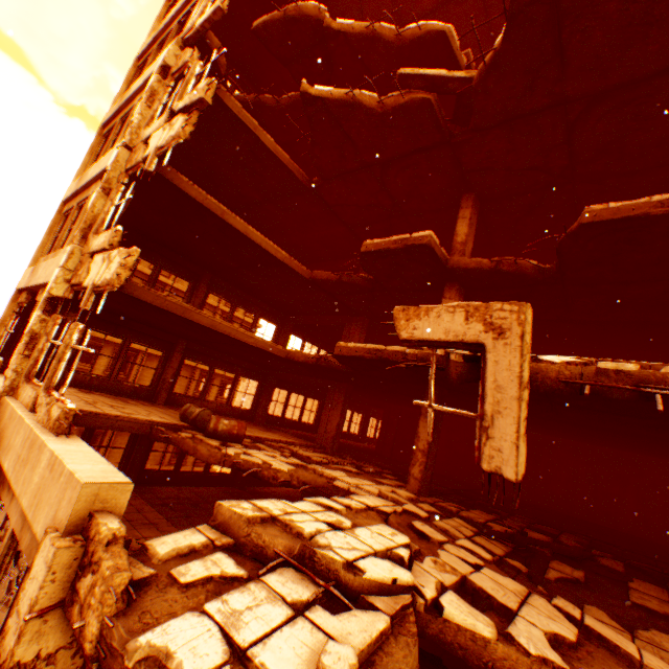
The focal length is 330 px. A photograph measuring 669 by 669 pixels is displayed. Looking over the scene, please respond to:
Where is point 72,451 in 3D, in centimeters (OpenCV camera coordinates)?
(-297, 132, 380)

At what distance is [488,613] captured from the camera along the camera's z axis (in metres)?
3.65

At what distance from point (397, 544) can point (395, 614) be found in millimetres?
1212

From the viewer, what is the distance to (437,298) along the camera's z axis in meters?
11.0

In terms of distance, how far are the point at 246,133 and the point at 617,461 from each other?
16789 millimetres

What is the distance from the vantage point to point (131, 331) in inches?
477

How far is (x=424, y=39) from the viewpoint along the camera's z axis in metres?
8.63

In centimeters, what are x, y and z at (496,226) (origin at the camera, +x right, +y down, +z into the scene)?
(549, -368, 1137)

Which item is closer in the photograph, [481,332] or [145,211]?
[481,332]

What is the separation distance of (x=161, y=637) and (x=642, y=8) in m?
10.1

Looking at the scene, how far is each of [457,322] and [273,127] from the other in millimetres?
13116

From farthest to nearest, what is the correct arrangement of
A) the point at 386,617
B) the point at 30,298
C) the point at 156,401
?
1. the point at 156,401
2. the point at 30,298
3. the point at 386,617

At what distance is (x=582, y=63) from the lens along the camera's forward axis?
6363 millimetres

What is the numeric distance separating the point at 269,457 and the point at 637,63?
10.7 meters

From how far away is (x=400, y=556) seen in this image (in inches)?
148

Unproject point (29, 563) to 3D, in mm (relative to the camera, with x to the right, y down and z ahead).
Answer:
(-3064, 2307, 3363)

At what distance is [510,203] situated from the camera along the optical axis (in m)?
10.2

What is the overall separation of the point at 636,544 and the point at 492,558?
715 cm

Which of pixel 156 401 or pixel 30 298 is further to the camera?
pixel 156 401

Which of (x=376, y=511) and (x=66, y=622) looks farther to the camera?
(x=376, y=511)

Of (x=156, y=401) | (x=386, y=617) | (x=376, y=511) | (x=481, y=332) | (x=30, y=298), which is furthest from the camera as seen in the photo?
(x=156, y=401)

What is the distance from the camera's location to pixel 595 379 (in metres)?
3.67

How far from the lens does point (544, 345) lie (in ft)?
40.9
